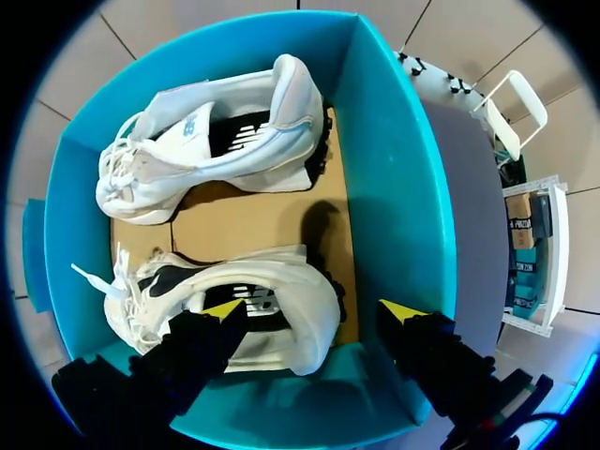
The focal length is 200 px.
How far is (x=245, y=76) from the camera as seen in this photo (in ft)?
0.37

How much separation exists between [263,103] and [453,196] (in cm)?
25.9

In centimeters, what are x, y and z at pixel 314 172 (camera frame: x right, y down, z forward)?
(0.1, -5.7, 18.6)

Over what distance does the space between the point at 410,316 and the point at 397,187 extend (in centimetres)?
6.9

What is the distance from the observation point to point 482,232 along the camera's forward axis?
223 millimetres

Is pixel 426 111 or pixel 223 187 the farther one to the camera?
pixel 426 111

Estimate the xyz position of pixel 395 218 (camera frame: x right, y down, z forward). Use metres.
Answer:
(0.048, -0.007, 0.110)

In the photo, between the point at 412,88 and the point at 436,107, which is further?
the point at 436,107

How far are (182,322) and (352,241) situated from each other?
171 millimetres

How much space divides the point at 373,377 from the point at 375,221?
0.440 feet

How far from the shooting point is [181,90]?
0.10 metres

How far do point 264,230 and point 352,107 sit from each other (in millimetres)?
146

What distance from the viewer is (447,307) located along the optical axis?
0.224 feet

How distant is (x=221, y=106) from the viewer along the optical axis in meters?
0.14

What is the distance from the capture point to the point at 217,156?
0.15 meters

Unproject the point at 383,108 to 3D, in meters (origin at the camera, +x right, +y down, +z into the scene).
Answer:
(0.042, -0.073, 0.095)

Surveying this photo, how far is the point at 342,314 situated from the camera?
197 millimetres

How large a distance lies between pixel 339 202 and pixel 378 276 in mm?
91

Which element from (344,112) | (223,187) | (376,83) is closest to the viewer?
(376,83)

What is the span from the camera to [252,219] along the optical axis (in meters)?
0.20

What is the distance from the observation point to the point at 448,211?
2.73 inches

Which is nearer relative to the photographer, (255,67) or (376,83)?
(376,83)

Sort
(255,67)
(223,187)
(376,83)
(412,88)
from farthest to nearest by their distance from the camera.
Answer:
(223,187)
(255,67)
(376,83)
(412,88)
